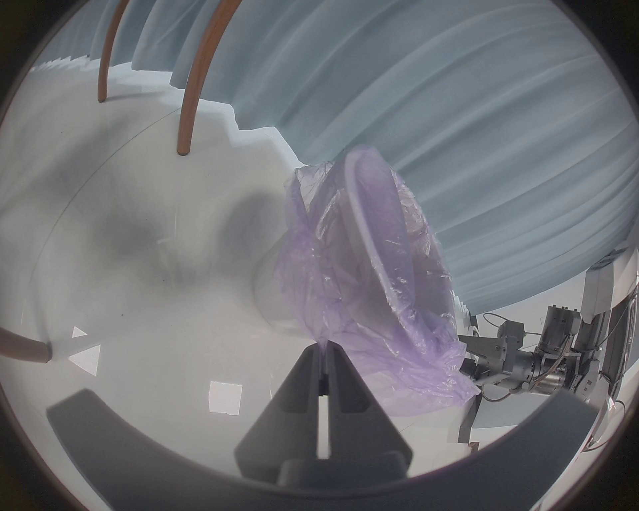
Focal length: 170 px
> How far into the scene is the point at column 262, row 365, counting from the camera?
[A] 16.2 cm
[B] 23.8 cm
B
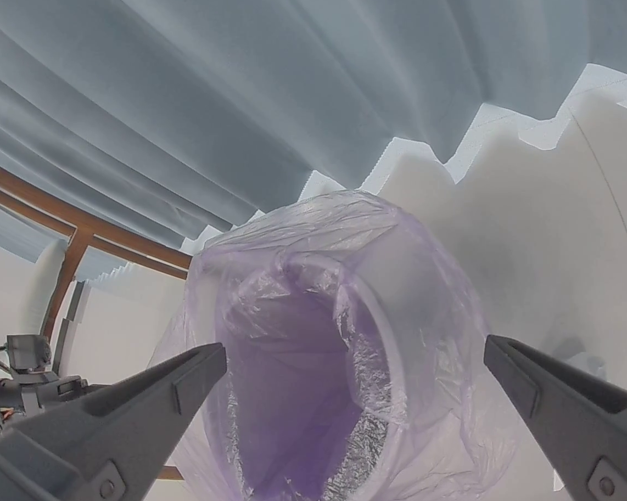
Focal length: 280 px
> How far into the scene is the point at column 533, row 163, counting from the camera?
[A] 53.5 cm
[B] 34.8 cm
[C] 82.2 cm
B
